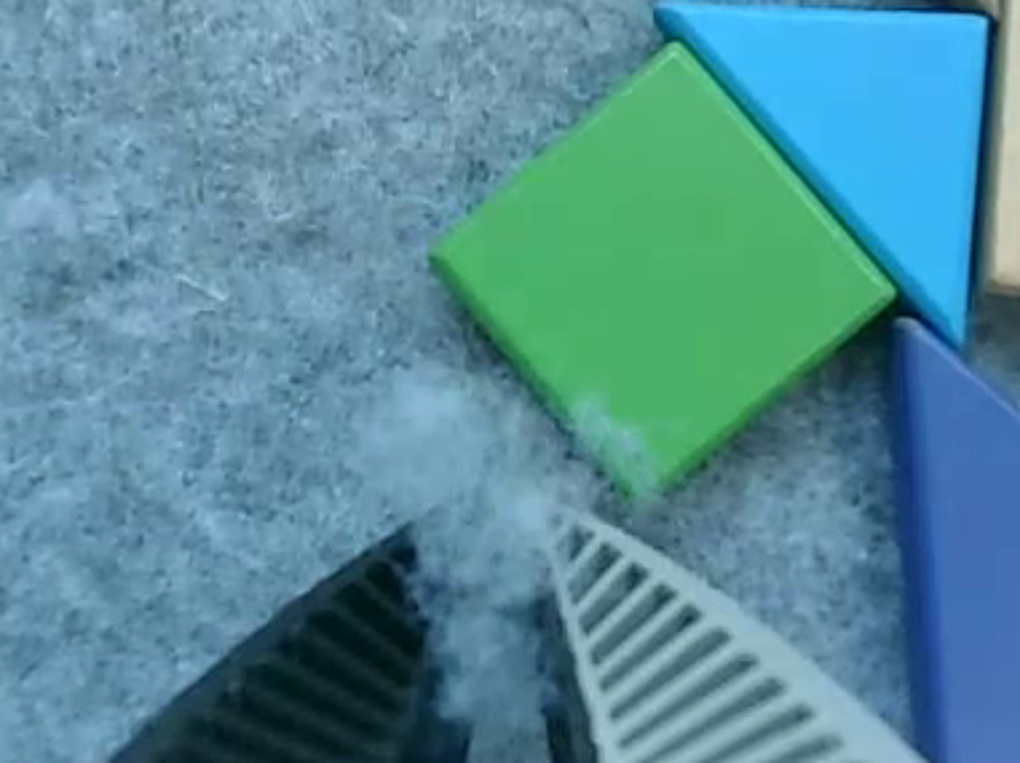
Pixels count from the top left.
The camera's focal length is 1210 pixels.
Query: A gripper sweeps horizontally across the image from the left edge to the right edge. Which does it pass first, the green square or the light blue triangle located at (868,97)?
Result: the green square
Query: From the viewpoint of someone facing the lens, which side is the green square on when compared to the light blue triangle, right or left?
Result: right
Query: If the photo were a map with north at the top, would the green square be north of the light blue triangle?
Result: no
